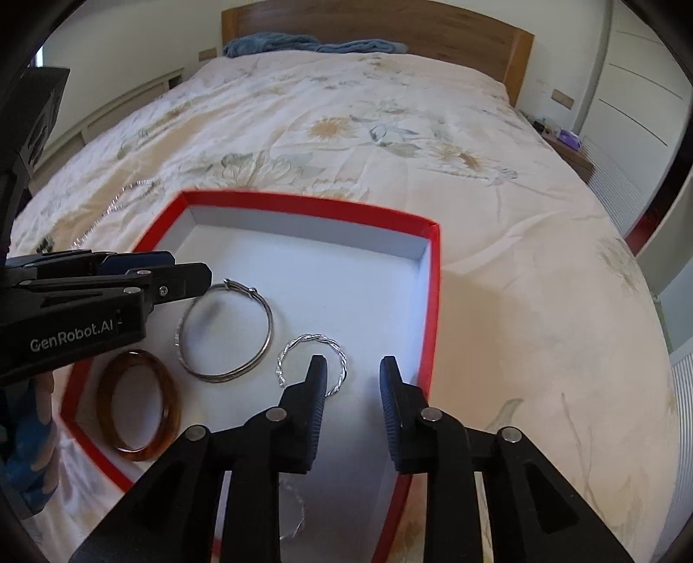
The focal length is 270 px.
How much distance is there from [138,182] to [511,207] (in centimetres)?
47.7

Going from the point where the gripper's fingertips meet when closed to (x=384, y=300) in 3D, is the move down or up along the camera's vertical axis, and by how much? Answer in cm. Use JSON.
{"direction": "up", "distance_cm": 3.3}

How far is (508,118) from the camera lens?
59.6cm

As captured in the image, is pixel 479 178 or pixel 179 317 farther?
pixel 479 178

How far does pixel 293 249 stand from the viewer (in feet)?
0.620

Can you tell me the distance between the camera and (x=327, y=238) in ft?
0.618

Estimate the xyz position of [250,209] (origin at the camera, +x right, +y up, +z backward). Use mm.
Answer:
(-76, 64, -181)

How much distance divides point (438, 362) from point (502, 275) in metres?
0.092

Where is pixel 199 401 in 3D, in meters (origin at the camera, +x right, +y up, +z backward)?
(-0.090, -0.062, -0.130)

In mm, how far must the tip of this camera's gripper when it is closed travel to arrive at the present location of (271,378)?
49

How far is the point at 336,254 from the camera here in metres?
0.186

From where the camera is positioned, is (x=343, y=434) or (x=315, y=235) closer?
(x=343, y=434)

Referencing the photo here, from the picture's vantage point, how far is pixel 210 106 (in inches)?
18.08

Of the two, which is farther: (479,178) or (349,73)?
(349,73)

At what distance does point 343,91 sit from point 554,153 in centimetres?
54.8

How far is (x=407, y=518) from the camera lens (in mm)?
100

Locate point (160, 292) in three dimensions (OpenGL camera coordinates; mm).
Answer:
(-90, 1, -101)

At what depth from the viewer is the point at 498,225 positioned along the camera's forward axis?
0.713 feet

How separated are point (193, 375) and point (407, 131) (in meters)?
0.410

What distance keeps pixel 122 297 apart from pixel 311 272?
0.415ft

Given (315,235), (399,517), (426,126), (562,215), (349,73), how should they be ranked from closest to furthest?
(399,517), (315,235), (562,215), (426,126), (349,73)

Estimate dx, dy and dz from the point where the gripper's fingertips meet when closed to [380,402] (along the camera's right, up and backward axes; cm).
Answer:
(1.3, -2.0, -0.5)

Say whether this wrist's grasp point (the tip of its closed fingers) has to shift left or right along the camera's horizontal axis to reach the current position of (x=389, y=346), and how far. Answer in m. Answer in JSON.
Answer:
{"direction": "right", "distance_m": 0.020}

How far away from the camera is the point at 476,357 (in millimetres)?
153

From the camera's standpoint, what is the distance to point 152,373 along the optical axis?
0.440ft

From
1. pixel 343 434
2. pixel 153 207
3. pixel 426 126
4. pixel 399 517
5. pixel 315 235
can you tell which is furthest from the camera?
pixel 426 126

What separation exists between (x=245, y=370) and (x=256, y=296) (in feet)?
0.164
